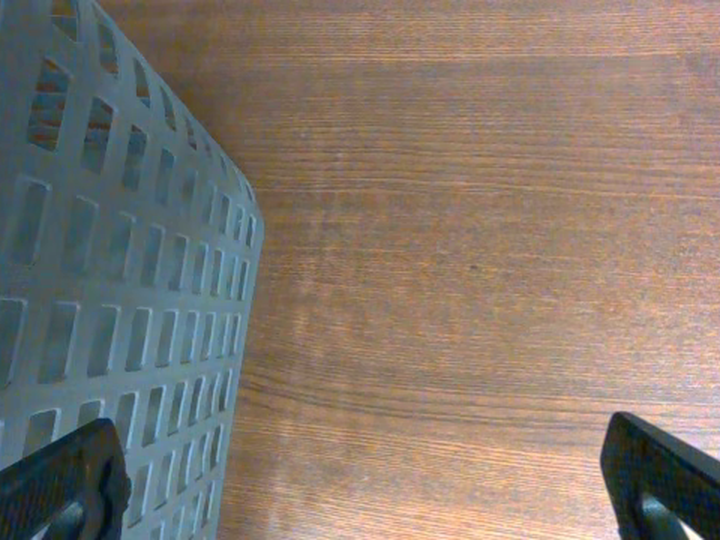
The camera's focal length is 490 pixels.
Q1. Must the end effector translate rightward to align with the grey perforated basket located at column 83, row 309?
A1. no

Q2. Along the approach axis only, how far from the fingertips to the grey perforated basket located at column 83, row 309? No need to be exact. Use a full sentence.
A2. The fingertips would draw level with the grey perforated basket located at column 83, row 309 after a forward move of 8 centimetres.

